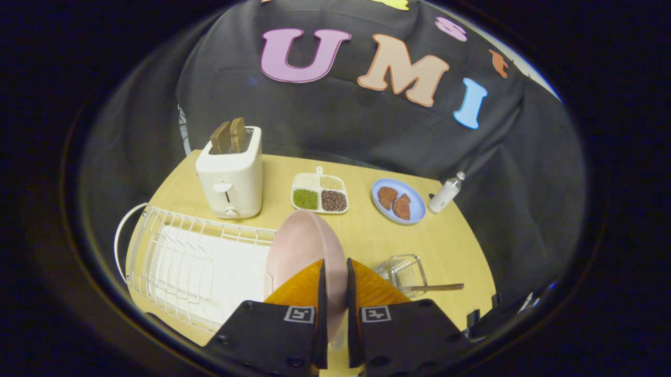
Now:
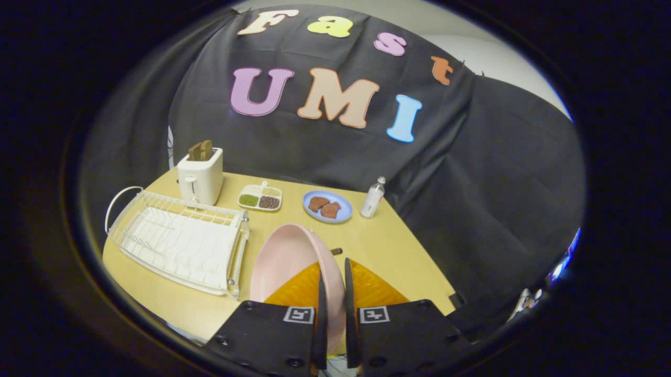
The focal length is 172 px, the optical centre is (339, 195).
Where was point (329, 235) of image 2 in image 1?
[408, 241]
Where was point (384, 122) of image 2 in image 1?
[451, 104]
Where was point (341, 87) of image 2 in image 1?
[410, 59]
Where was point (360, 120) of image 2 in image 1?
[428, 98]
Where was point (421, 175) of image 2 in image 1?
[477, 164]
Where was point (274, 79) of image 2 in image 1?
[324, 41]
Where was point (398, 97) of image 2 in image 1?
[466, 81]
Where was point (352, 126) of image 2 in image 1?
[418, 104]
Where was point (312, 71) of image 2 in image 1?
[376, 36]
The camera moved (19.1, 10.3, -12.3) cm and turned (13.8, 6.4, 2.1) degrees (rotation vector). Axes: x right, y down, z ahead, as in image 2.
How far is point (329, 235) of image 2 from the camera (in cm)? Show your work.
In image 1: (408, 241)
Lens distortion: too large to triangulate
Depth by eye ≈ 54.9 cm
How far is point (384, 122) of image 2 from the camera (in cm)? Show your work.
In image 1: (451, 104)
Lens distortion: too large to triangulate
Depth by eye ≈ 82.9 cm
